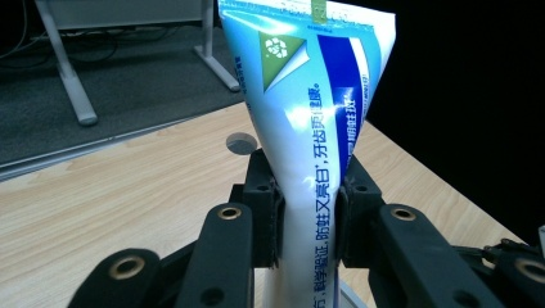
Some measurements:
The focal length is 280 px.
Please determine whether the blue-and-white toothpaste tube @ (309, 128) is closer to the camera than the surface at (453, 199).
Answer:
yes
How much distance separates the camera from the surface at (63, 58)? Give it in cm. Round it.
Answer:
128 cm
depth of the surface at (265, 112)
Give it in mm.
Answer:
81 mm
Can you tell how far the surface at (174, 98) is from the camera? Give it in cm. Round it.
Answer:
145 cm
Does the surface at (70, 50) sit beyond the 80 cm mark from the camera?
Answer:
yes
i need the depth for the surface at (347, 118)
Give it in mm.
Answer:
82 mm
